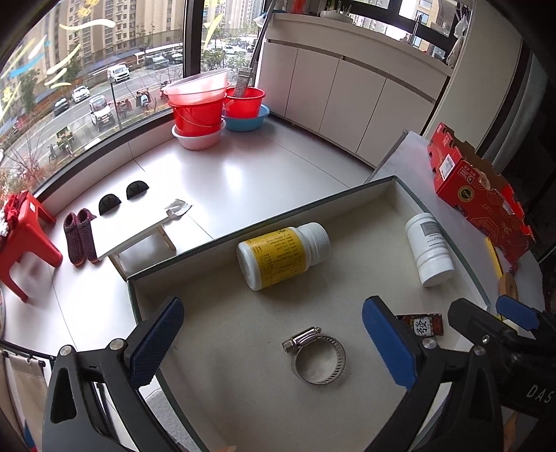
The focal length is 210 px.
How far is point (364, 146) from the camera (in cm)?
112.7
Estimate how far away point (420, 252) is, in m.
0.18
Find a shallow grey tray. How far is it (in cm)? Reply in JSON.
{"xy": [228, 382], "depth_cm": 11.5}
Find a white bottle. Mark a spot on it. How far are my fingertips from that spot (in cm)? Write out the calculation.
Where the fingertips would meet: at (272, 293), depth ~ 13.1 cm
White bottle: at (271, 258), depth ~ 13.6 cm
Ahead = object depth - fingertip depth = 13.6 - 13.1 = 0.5 cm
Right of the fingertips ~ -0.1 cm
Down from the fingertips ~ -2.2 cm
Total distance = sqrt(ahead**2 + right**2 + down**2) = sqrt(0.5**2 + (-0.1)**2 + (-2.2)**2) = 2.3 cm
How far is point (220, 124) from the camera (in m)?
1.10
